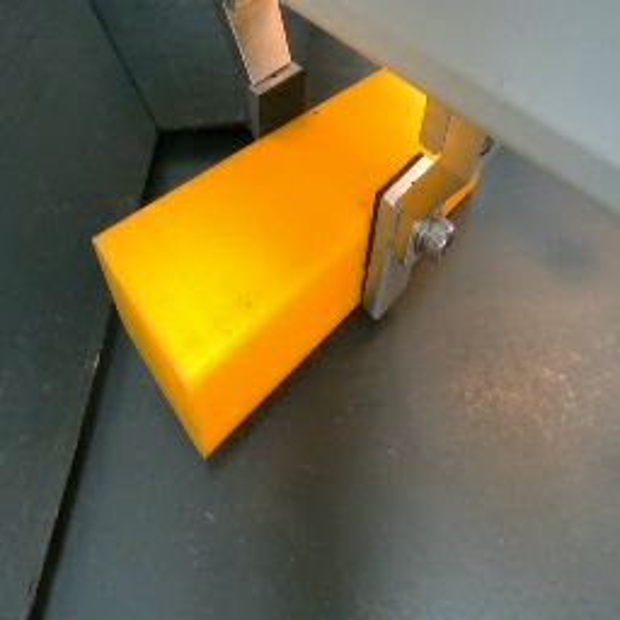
farther from camera: the surface at [323, 550] or the surface at [417, 270]?
The surface at [417, 270].
More than 4 centimeters between the camera and the surface at [20, 584]?
Yes.
I want to know how far the surface at [308, 478] is from the camera.
11.9 centimeters.
